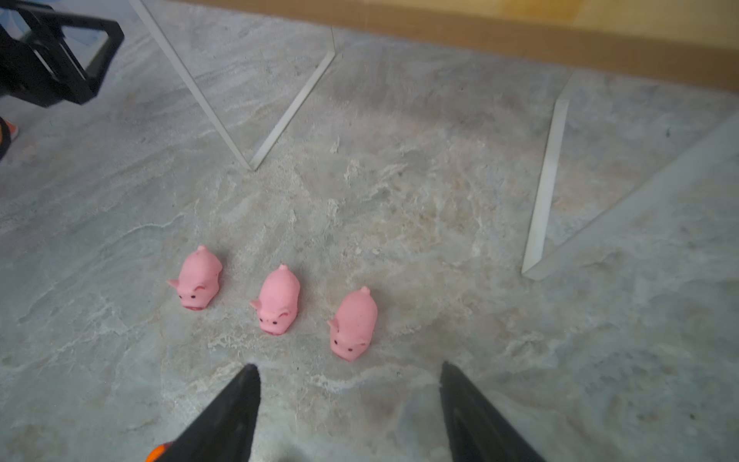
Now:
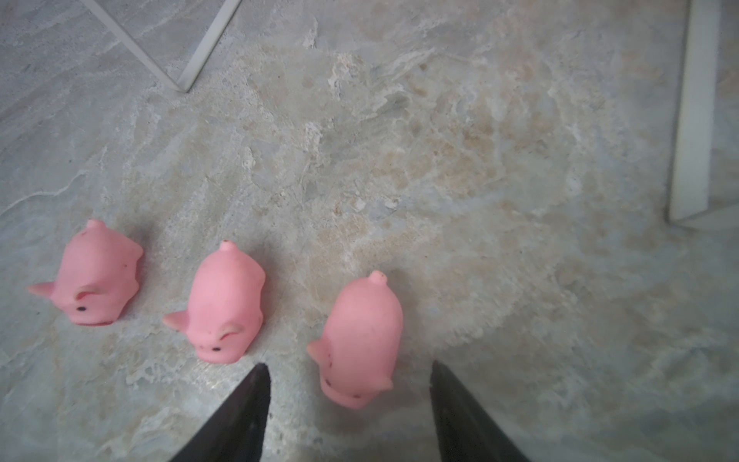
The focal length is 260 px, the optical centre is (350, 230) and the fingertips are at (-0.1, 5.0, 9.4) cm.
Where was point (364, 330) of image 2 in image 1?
[356, 315]
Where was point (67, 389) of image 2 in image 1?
[168, 349]
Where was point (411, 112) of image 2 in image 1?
[391, 200]
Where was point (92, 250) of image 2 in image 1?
[202, 263]
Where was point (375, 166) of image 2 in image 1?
[368, 229]
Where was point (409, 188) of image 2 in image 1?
[387, 243]
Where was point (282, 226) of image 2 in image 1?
[311, 259]
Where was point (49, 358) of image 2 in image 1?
[156, 329]
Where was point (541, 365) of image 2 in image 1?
[450, 346]
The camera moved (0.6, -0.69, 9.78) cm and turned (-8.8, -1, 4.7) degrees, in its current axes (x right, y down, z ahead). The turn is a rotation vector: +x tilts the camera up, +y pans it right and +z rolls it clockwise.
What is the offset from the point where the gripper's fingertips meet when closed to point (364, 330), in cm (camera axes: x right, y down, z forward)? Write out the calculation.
Match in image 1: (356, 315)
Lens distortion: small, but non-square pixels can throw off triangulation
Depth ≈ 9.7 cm
Right of the camera ≈ 0.5 cm
Down from the camera ≈ 3.5 cm
Offset = (right, down, depth) - fingertips = (0.5, 3.5, 9.7) - (-0.1, 5.0, 9.4) = (0.6, -1.5, 0.3) cm
Would closing now pinch that exact spot? maybe
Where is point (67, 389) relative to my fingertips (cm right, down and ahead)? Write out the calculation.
Match in image 1: (168, 349)
Lens distortion: small
With the camera's turn undone = (168, 349) rotated by (8.8, 1, -4.7) degrees = (193, 316)
Parallax in x = 193 - 67 = 126 px
Pixels from centre = 193 - 350 = -157 px
Depth = (focal length · move right - pixels from centre · move ahead) / parallax = (260 · 0.6 - (-157) · 9.78) / 126 = (156 - (-1535.46)) / 126 = 1691.46 / 126 = 13.4 cm
Right of the camera ≈ -14.7 cm
Down from the camera ≈ 7.7 cm
Offset = (right, down, depth) - fingertips = (-14.7, 7.7, 13.4) - (-0.1, 5.0, 9.4) = (-14.6, 2.7, 4.0) cm
Would closing now pinch that exact spot? no
